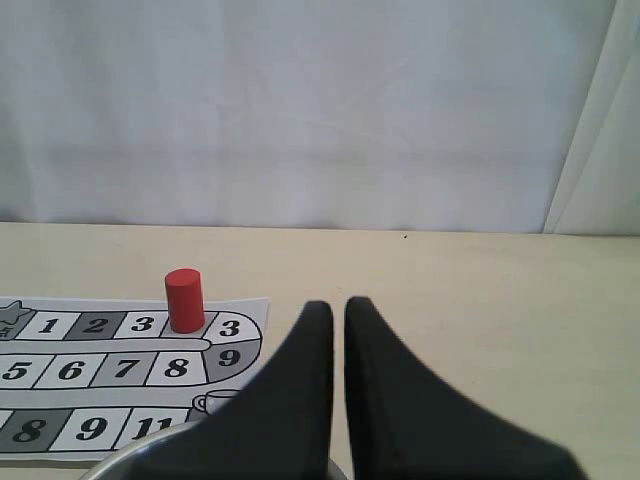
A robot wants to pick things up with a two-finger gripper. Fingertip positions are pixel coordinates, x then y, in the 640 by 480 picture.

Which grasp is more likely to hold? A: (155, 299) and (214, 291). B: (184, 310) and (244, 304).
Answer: A

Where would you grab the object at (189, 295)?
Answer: [[156, 307], [213, 298]]

